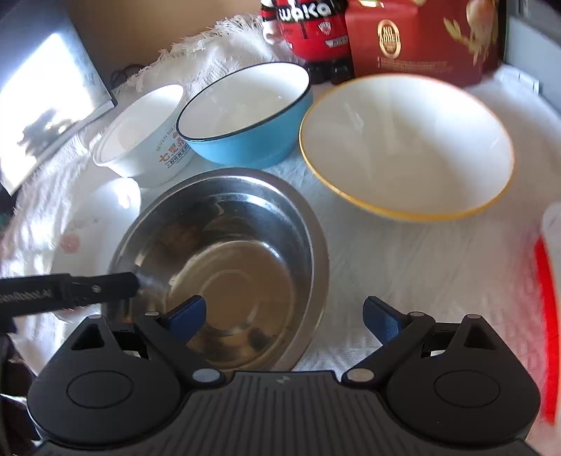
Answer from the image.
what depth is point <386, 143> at 20.3 cm.
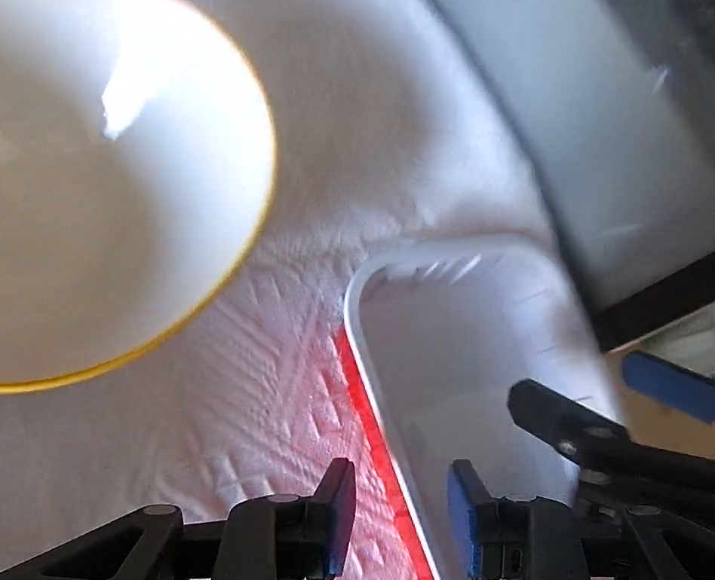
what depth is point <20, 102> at 17.9 cm.
